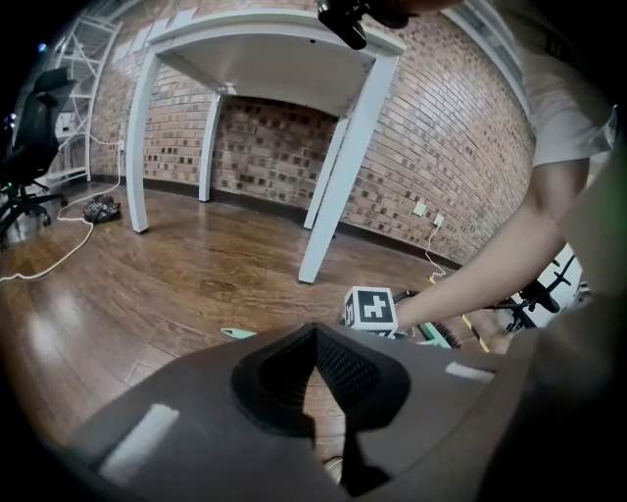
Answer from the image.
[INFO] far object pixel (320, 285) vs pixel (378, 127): pixel (378, 127)
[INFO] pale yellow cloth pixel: not visible
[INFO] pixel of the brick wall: (431, 147)
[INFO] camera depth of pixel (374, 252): 95.6 cm
